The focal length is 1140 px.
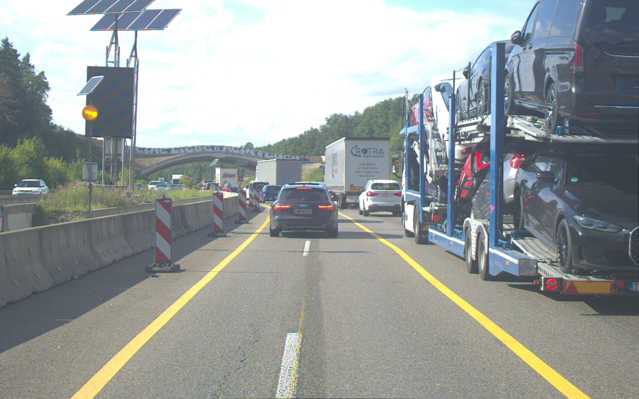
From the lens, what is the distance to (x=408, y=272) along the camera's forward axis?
19218 millimetres

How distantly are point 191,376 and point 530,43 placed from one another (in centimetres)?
933

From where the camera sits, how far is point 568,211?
44.2 ft

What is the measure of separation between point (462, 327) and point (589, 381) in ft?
10.8

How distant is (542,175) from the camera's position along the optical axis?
58.9 feet

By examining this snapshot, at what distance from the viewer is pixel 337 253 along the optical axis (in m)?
23.5

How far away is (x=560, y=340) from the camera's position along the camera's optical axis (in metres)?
11.1

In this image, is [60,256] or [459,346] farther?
[60,256]

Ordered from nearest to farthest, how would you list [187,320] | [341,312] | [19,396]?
[19,396] < [187,320] < [341,312]

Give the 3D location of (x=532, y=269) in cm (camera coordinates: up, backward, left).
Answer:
(-91, -1411, -267)

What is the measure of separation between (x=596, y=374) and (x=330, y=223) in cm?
2091

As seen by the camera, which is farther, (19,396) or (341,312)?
(341,312)

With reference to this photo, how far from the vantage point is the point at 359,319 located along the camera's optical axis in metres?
12.6

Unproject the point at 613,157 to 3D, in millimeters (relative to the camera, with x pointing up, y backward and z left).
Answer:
(477, -14407, -3748)

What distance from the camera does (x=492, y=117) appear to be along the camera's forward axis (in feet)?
60.5

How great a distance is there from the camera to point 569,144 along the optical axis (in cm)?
1324

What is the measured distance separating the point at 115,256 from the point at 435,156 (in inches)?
360

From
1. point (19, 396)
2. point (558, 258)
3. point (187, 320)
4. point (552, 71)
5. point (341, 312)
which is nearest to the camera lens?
point (19, 396)

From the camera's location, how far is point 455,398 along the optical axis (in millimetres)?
8131

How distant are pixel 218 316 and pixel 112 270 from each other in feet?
21.0

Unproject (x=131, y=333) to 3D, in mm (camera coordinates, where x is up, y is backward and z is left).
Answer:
(-1350, -11238, 1828)

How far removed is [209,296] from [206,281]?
1993mm

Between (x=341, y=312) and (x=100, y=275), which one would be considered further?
(x=100, y=275)
